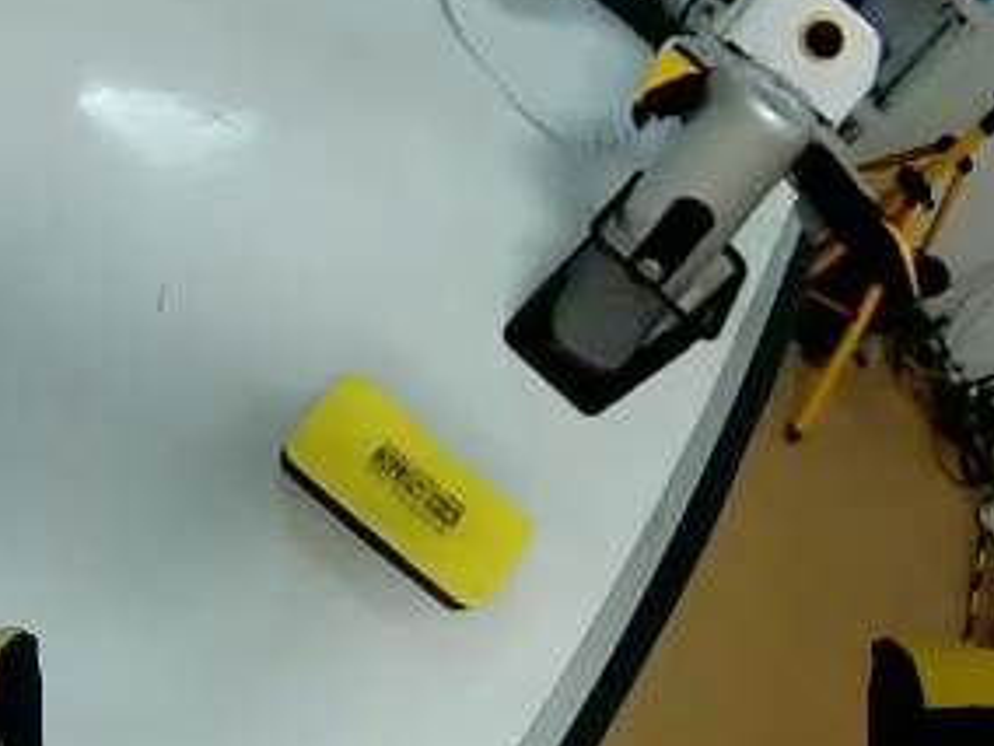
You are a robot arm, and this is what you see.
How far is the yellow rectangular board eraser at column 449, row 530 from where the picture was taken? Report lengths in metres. approximately 0.305 metres
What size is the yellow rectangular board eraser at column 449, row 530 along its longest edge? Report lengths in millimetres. approximately 109 millimetres
